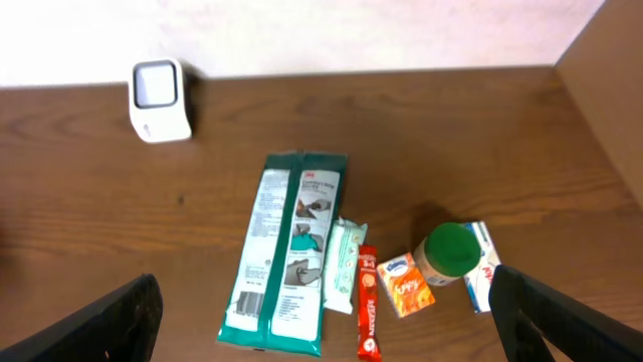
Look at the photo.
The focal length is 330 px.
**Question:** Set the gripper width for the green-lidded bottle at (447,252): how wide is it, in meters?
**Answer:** Approximately 0.08 m.

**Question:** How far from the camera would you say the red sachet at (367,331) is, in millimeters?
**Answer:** That's 423 mm.

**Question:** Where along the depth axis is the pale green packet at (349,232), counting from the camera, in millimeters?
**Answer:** Roughly 479 mm.

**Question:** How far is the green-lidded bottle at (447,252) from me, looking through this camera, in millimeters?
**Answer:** Roughly 406 mm from the viewpoint.

